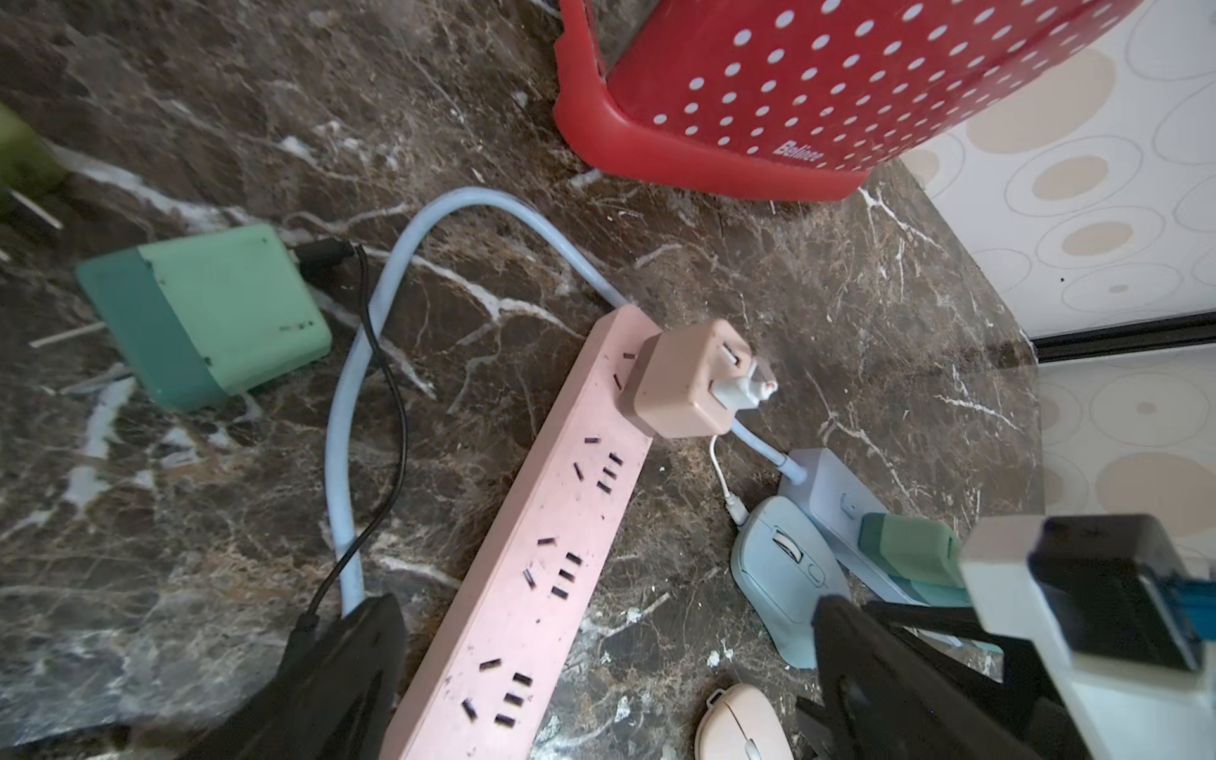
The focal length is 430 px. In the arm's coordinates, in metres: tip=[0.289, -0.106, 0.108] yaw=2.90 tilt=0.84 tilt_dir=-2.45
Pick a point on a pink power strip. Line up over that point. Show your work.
Pink power strip: pixel (475, 703)
Spot straight below the gripper: (489, 558)
Gap right in the picture ≈ -0.005 m
Gap up in the picture ≈ -0.042 m
Picture right, in the arm's axes = (cos(yaw), sin(yaw)) = (cos(2.90), sin(2.90)) = (-0.971, 0.239)
Picture up, in the arm's axes = (-sin(yaw), cos(yaw)) = (-0.239, -0.971)
Move = gap right · picture right + gap up · picture up = -0.005 · (-0.971, 0.239) + (-0.042) · (-0.239, -0.971) = (0.015, 0.040) m
Goal = tip + move = (0.289, -0.106) + (0.015, 0.040) = (0.304, -0.066) m
Distance to move = √(0.015² + 0.040²) = 0.043 m
Lined up already (within 0.02 m)? 0.043 ≥ 0.02, so no
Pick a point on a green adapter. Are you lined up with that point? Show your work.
Green adapter: pixel (209, 312)
Spot straight below the gripper: (489, 558)
Gap right in the picture ≈ -0.086 m
Gap up in the picture ≈ 0.074 m
Picture right, in the arm's axes = (cos(yaw), sin(yaw)) = (cos(2.90), sin(2.90)) = (-0.971, 0.239)
Picture up, in the arm's axes = (-sin(yaw), cos(yaw)) = (-0.239, -0.971)
Move = gap right · picture right + gap up · picture up = -0.086 · (-0.971, 0.239) + 0.074 · (-0.239, -0.971) = (0.066, -0.092) m
Goal = tip + move = (0.289, -0.106) + (0.066, -0.092) = (0.355, -0.198) m
Distance to move = √(0.066² + (-0.092)²) = 0.113 m
Lined up (within 0.02 m)? 0.113 ≥ 0.02, so no
